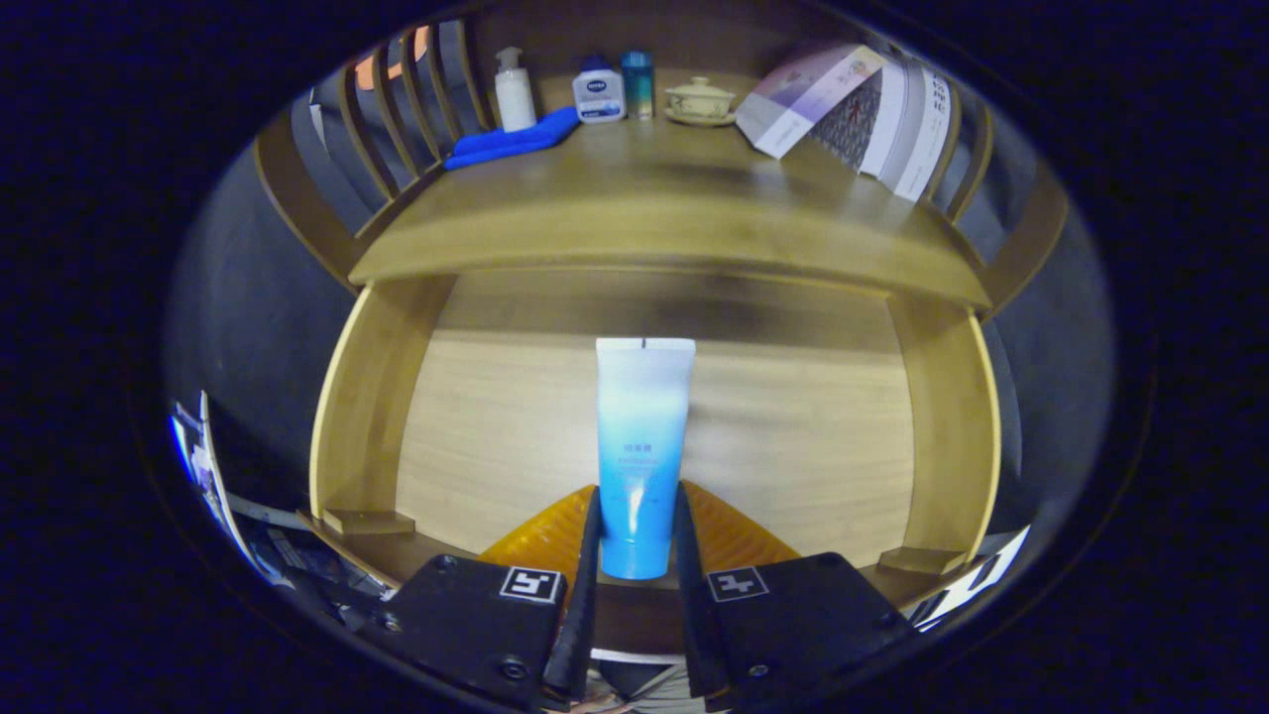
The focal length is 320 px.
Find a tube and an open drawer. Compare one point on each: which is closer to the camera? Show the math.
Tube: pixel (642, 446), depth ~ 11.5 cm
Open drawer: pixel (497, 427), depth ~ 23.5 cm
Compare the depths: 11.5 < 23.5
Answer: tube
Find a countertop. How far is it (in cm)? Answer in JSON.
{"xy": [655, 202], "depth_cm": 17.8}
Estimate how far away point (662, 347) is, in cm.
11.7
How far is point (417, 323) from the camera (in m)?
0.25
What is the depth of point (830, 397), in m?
0.24
